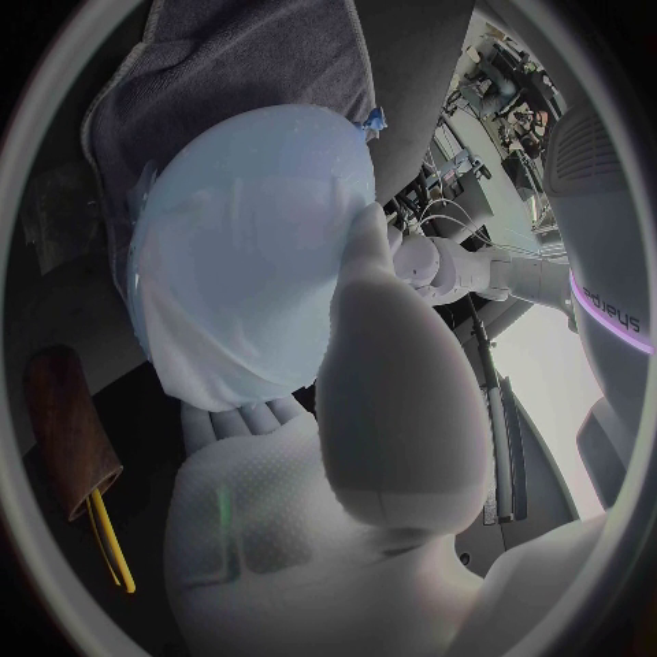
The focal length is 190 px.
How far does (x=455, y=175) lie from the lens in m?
0.917

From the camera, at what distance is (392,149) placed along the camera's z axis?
0.284m

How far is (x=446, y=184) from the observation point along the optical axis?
0.942 meters
